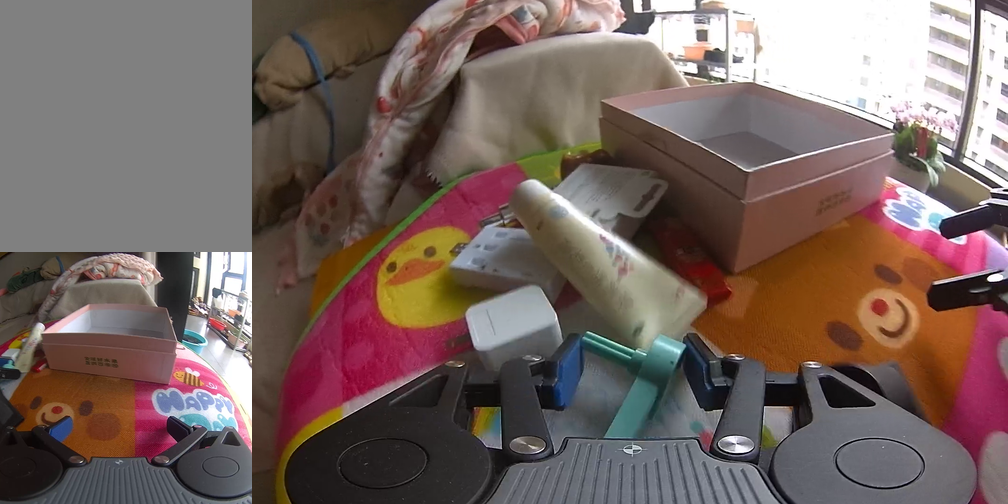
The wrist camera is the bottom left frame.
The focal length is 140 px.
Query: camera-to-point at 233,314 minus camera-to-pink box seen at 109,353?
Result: roughly 134 centimeters
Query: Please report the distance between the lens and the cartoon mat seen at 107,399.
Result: roughly 18 centimeters
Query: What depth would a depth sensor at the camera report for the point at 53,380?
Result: roughly 21 centimeters
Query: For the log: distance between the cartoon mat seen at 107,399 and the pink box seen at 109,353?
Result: roughly 6 centimeters
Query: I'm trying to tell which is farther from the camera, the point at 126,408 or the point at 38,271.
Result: the point at 38,271
